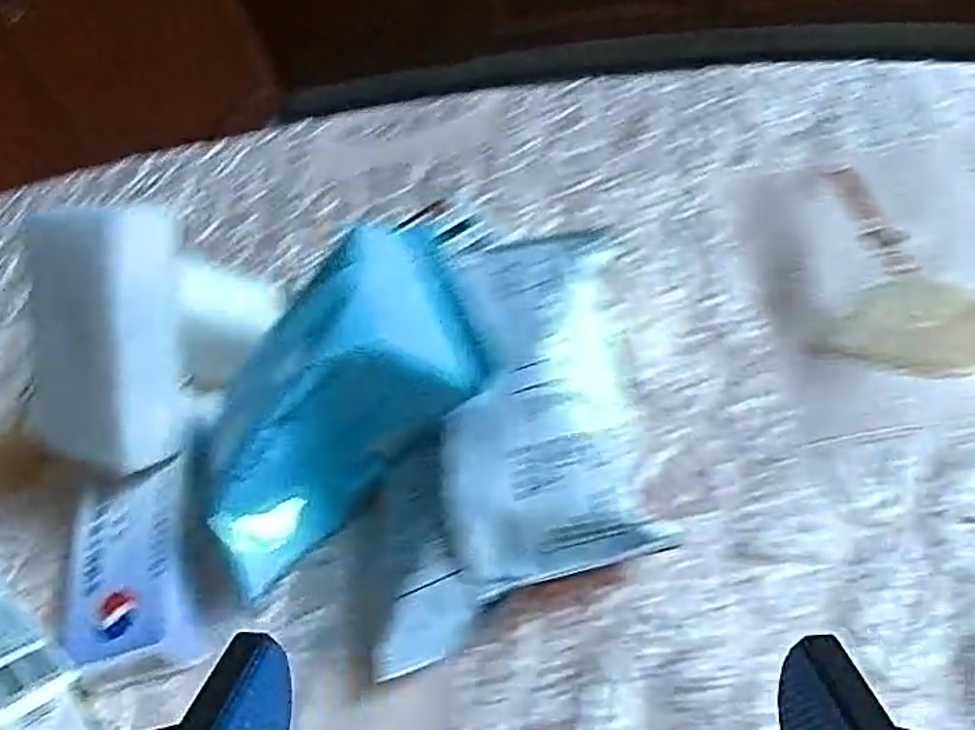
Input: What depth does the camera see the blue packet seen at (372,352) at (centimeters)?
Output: 22.0
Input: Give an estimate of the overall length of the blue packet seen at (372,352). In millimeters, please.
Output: 99
